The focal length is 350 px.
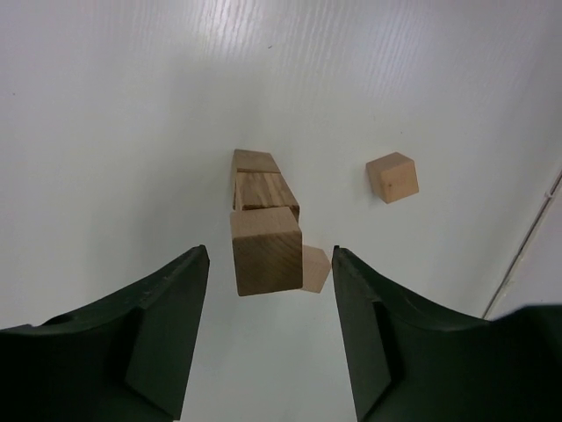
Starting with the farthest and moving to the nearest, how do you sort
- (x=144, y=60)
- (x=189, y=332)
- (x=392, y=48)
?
(x=392, y=48) > (x=144, y=60) > (x=189, y=332)

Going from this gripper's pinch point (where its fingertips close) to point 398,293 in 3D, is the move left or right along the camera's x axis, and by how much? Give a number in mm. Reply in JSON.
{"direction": "right", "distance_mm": 37}

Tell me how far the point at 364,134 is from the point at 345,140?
0.68 inches

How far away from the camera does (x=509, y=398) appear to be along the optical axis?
0.124ft

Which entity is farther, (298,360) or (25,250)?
(298,360)

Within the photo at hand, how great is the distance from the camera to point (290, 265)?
0.152 m

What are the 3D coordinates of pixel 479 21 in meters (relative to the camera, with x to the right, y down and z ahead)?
(0.154, -0.150, 0.269)

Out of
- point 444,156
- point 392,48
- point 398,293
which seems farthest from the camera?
point 444,156

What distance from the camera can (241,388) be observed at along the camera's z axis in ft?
1.237

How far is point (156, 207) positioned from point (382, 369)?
248 millimetres

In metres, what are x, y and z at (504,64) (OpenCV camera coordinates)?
(0.185, -0.123, 0.285)

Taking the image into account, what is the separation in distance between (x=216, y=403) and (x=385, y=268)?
0.239 metres

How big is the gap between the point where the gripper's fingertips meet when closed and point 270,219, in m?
0.018

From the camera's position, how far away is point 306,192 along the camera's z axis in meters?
0.301

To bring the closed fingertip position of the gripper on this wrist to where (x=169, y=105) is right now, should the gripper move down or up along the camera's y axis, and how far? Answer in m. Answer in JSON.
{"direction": "up", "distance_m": 0.097}

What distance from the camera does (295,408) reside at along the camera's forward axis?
404 millimetres

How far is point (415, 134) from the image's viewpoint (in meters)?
0.296

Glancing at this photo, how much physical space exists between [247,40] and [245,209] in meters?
0.144

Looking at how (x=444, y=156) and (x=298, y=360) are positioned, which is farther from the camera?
(x=298, y=360)

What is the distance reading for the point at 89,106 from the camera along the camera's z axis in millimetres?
247

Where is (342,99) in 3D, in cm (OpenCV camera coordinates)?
(4.7, -8.9, 27.5)

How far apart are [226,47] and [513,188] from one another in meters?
0.296

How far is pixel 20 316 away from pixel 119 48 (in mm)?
246

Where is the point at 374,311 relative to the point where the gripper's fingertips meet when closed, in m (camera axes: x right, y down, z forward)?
(0.028, 0.005, -0.070)

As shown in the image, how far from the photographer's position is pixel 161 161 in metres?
0.270

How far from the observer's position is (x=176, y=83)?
0.250 meters
